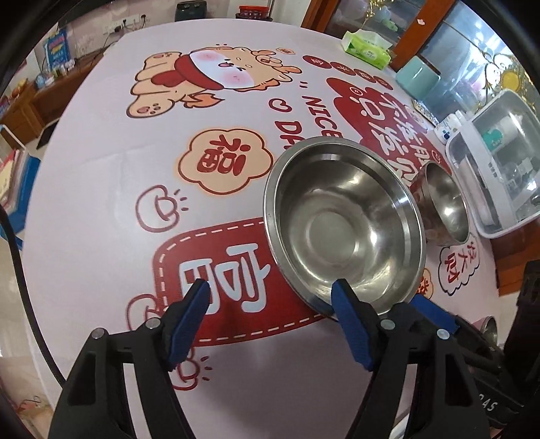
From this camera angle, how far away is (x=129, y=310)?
0.128 meters

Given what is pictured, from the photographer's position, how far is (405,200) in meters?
0.167

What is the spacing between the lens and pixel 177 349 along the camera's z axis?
69 millimetres

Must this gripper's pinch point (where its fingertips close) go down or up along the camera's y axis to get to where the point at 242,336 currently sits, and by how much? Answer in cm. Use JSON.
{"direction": "down", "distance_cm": 4.7}

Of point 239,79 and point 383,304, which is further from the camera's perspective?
point 239,79

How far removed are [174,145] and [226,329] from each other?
0.177 metres

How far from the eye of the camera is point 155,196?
0.531 ft

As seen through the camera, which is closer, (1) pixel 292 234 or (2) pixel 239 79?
(1) pixel 292 234

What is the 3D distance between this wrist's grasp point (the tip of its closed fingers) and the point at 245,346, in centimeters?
5.8

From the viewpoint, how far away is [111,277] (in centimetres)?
13.1

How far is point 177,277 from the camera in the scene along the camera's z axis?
0.146 meters

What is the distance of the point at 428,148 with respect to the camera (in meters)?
0.310

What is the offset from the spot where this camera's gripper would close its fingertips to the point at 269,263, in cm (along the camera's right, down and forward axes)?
(0.1, -0.7, 3.6)

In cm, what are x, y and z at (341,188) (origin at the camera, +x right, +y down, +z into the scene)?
(7.0, -3.9, 18.9)

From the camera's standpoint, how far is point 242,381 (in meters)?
0.130

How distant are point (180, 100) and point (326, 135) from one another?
0.615ft

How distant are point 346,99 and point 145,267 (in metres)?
0.360

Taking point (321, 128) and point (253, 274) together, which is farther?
point (321, 128)

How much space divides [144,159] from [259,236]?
13.7 centimetres

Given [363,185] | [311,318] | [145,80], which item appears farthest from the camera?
[145,80]

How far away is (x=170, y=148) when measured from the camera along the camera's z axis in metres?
0.179

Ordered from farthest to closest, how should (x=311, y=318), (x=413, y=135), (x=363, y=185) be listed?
1. (x=413, y=135)
2. (x=363, y=185)
3. (x=311, y=318)

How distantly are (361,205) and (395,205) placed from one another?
3.5cm

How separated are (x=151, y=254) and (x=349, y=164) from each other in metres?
0.187

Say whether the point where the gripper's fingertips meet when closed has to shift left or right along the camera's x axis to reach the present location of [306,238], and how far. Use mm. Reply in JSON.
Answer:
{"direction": "right", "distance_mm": 34}

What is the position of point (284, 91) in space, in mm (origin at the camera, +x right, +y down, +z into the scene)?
(22, -196, 247)

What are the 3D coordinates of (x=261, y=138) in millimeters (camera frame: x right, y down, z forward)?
(-8, -96, 206)
